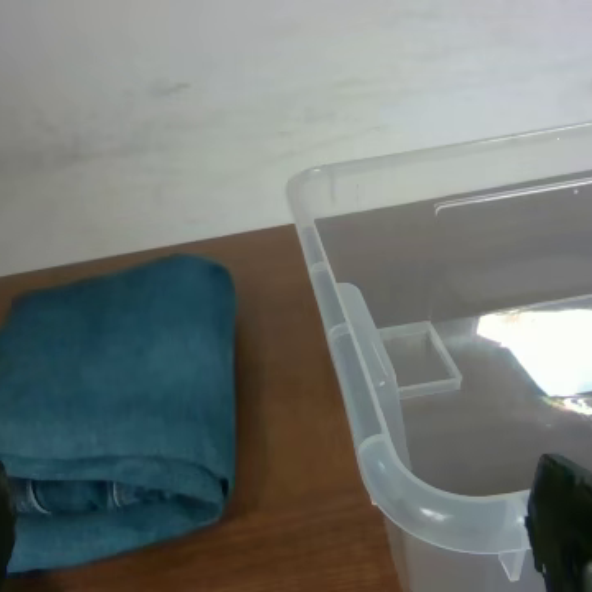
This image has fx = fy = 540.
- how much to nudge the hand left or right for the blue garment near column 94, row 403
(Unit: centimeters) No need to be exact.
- 11 cm to the left
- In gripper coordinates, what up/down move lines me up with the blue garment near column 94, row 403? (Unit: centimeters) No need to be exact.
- 12 cm down
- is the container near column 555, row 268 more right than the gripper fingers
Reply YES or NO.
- YES
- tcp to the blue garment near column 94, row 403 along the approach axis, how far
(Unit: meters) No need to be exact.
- 0.19 m
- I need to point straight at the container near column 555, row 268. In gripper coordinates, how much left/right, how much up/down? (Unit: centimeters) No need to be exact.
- 21 cm to the right, 8 cm down
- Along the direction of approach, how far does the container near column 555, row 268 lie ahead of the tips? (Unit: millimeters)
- 292 mm
